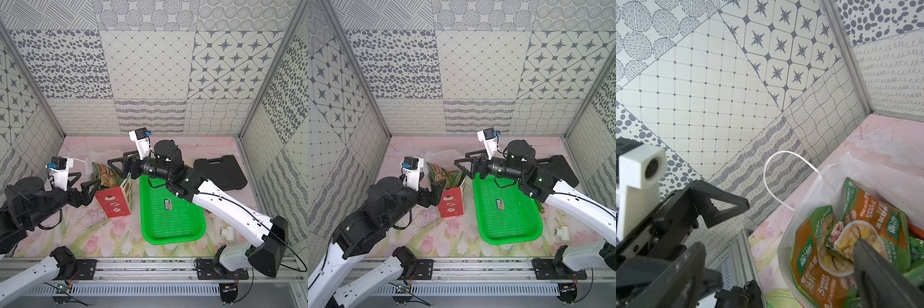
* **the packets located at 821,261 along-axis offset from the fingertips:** 11.0 cm
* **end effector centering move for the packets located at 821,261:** right by 6.9 cm; down by 18.2 cm
